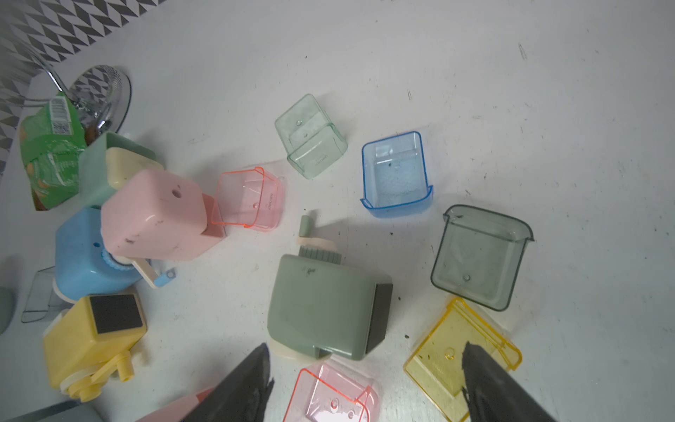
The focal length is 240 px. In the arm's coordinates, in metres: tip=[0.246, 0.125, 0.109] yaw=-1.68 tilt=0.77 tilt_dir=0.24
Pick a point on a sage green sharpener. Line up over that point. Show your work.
Sage green sharpener: pixel (321, 306)
Where the gripper would land: (396, 318)
Offset right in the image ≈ -0.039 m
Offset up in the image ≈ 0.011 m
Image right, in the arm's axes = (cos(yaw), sin(yaw)) = (cos(-1.68), sin(-1.68)) = (-0.109, -0.994)
Image up, in the arm's axes = (-sin(yaw), cos(yaw)) = (0.994, -0.109)
Move = offset right · image right + offset up · image up = -0.039 · (-0.109, -0.994) + 0.011 · (0.994, -0.109) = (0.015, 0.038) m
New position = tip + move = (0.246, 0.125) + (0.015, 0.038) = (0.261, 0.163) m
Distance to move = √(0.015² + 0.038²) = 0.041 m
Lined up before moving (within 0.02 m)? 0.041 ≥ 0.02, so no
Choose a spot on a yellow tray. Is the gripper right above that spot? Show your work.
Yellow tray: pixel (438, 354)
Where the gripper would land: (396, 318)
Offset right in the image ≈ 0.029 m
Offset up in the image ≈ -0.022 m
Image right, in the arm's axes = (cos(yaw), sin(yaw)) = (cos(-1.68), sin(-1.68)) = (-0.109, -0.994)
Image up, in the arm's axes = (-sin(yaw), cos(yaw)) = (0.994, -0.109)
Move = offset right · image right + offset up · image up = 0.029 · (-0.109, -0.994) + (-0.022) · (0.994, -0.109) = (-0.025, -0.026) m
New position = tip + move = (0.246, 0.125) + (-0.025, -0.026) = (0.221, 0.099) m
Distance to move = √((-0.025)² + (-0.026)²) = 0.036 m
Lined up (within 0.02 m)? 0.036 ≥ 0.02, so no
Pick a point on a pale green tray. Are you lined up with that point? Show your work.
Pale green tray: pixel (310, 137)
Where the gripper would land: (396, 318)
Offset right in the image ≈ -0.066 m
Offset up in the image ≈ 0.143 m
Image right, in the arm's axes = (cos(yaw), sin(yaw)) = (cos(-1.68), sin(-1.68)) = (-0.109, -0.994)
Image up, in the arm's axes = (-sin(yaw), cos(yaw)) = (0.994, -0.109)
Move = offset right · image right + offset up · image up = -0.066 · (-0.109, -0.994) + 0.143 · (0.994, -0.109) = (0.149, 0.050) m
New position = tip + move = (0.246, 0.125) + (0.149, 0.050) = (0.395, 0.175) m
Distance to move = √(0.149² + 0.050²) = 0.157 m
Lined up (within 0.02 m)? 0.157 ≥ 0.02, so no
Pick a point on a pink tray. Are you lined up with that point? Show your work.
Pink tray: pixel (331, 396)
Where the gripper would land: (396, 318)
Offset right in the image ≈ -0.055 m
Offset up in the image ≈ -0.058 m
Image right, in the arm's axes = (cos(yaw), sin(yaw)) = (cos(-1.68), sin(-1.68)) = (-0.109, -0.994)
Image up, in the arm's axes = (-sin(yaw), cos(yaw)) = (0.994, -0.109)
Move = offset right · image right + offset up · image up = -0.055 · (-0.109, -0.994) + (-0.058) · (0.994, -0.109) = (-0.052, 0.061) m
New position = tip + move = (0.246, 0.125) + (-0.052, 0.061) = (0.194, 0.186) m
Distance to move = √((-0.052)² + 0.061²) = 0.080 m
Lined up (within 0.02 m)? 0.080 ≥ 0.02, so no
